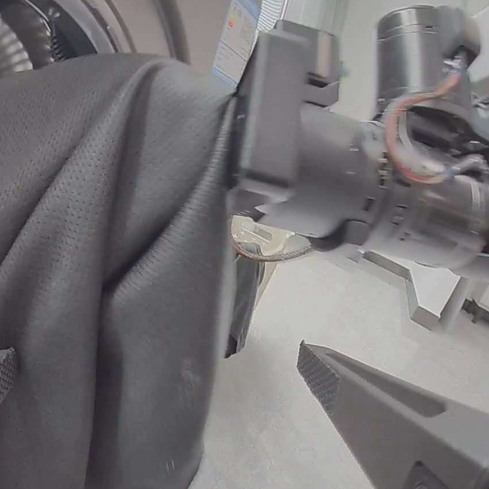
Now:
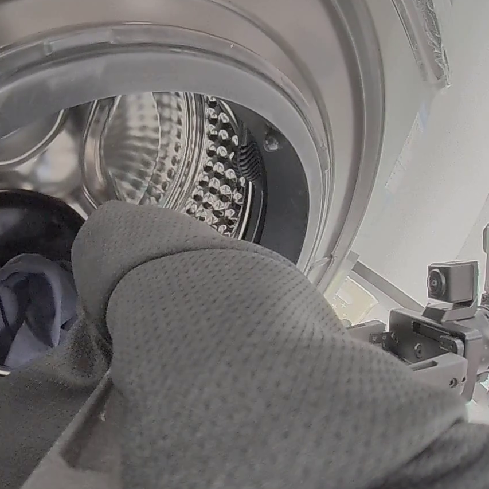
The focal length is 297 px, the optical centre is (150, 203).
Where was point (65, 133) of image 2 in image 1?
out of view
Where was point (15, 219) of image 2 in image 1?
out of view
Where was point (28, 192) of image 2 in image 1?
out of view
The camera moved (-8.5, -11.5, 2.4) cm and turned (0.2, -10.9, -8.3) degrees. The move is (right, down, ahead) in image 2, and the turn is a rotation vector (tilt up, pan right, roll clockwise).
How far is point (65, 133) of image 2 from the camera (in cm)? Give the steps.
Match in image 1: out of view, so can't triangulate
Estimated depth ≈ 37.6 cm
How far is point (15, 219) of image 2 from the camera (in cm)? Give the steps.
Match in image 1: out of view, so can't triangulate
Estimated depth ≈ 41.0 cm
